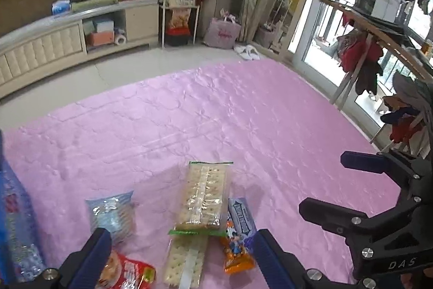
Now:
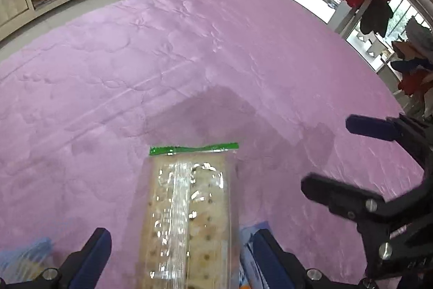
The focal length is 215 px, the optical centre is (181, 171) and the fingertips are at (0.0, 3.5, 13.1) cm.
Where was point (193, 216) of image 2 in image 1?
[208, 187]
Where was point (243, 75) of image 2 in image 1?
[243, 130]
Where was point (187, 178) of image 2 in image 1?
[207, 173]
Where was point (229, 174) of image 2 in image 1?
[227, 173]
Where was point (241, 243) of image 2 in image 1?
[229, 203]
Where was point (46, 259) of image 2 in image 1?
[130, 203]
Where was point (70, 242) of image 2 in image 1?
[141, 199]
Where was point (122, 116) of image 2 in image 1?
[175, 144]
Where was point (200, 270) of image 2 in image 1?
[209, 207]
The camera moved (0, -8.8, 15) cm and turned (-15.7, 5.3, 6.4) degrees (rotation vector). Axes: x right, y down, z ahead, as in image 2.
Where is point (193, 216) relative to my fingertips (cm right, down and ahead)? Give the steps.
Match in image 1: (208, 187)
Lens distortion: small
Corrected for the turn = (208, 187) rotated by (15.7, -5.3, -6.4) degrees = (187, 126)
Parallax in y = 126 − 216 = -90 px
Pixels from centre = 126 − 171 = -45 px
Depth = (focal length × move down − pixels from centre × move ahead) ÷ parallax = (215 × (-8.8) − (-45) × 15) ÷ (-90) = (-1892 − (-675)) ÷ (-90) = -1217 ÷ (-90) = 13.5 cm
Right of the camera = (x − centre x) × depth ÷ focal length = (193 − 181) × 13.5 ÷ 215 = 0.8 cm
Down from the camera = (y − centre y) × depth ÷ focal length = (216 − 171) × 13.5 ÷ 215 = 2.8 cm
Offset = (right, down, depth) − fingertips = (0.8, 2.8, 13.5) − (0.0, 3.5, 13.1) = (0.8, -0.7, 0.4) cm
Between the fingers? maybe
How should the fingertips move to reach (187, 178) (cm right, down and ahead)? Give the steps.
Match in image 1: (207, 173)
Lens distortion: small
Corrected for the turn = (207, 173) rotated by (15.7, -5.3, -6.4) degrees = (184, 111)
Parallax in y = 111 − 178 = -67 px
Pixels from centre = 111 − 171 = -60 px
Depth = (focal length × move down − pixels from centre × move ahead) ÷ parallax = (215 × (-8.8) − (-60) × 15) ÷ (-67) = (-1892 − (-900)) ÷ (-67) = -992 ÷ (-67) = 14.8 cm
Right of the camera = (x − centre x) × depth ÷ focal length = (187 − 181) × 14.8 ÷ 215 = 0.4 cm
Down from the camera = (y − centre y) × depth ÷ focal length = (178 − 171) × 14.8 ÷ 215 = 0.5 cm
Offset = (right, down, depth) − fingertips = (0.4, 0.5, 14.8) − (0.0, 3.5, 13.1) = (0.4, -3.0, 1.7) cm
Between the fingers? no
